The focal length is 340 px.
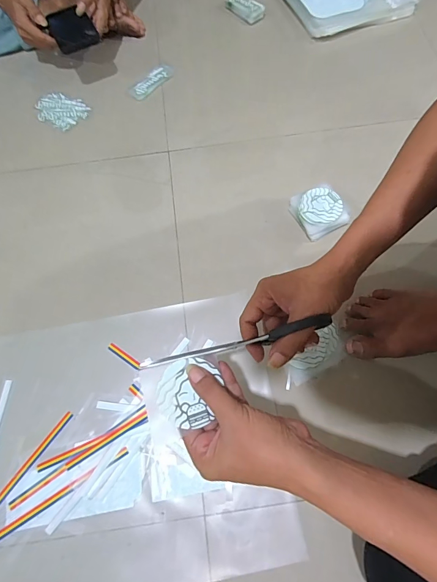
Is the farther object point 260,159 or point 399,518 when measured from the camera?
point 260,159

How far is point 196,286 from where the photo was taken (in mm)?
563

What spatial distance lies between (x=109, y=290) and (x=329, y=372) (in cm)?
36.2

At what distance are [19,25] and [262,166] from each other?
54.0 centimetres

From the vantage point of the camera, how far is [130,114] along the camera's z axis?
683 mm

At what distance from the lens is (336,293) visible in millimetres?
362

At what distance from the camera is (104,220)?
2.021 feet

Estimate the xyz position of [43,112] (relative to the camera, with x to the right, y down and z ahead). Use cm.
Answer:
(-35.7, -36.6, 68.6)

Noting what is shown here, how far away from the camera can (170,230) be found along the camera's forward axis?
1.979 ft

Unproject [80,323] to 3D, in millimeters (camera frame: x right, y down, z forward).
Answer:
(-216, 49, 548)

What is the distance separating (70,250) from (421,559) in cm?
58.2

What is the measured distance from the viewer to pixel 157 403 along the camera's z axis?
35.3 centimetres

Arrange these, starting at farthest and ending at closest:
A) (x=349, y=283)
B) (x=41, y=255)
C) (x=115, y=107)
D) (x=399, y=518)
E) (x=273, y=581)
1. (x=115, y=107)
2. (x=41, y=255)
3. (x=273, y=581)
4. (x=349, y=283)
5. (x=399, y=518)

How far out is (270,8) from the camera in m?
0.753

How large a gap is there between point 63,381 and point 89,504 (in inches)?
6.48

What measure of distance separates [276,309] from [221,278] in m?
0.191

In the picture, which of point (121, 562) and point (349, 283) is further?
point (121, 562)

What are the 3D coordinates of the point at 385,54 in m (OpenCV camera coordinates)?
(0.386, -0.550, 0.757)

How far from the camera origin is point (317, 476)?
29.5 cm

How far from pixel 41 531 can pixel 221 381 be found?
0.332 metres

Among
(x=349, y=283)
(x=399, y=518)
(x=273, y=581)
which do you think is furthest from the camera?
(x=273, y=581)

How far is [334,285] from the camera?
0.363 m

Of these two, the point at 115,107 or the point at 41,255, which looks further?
the point at 115,107
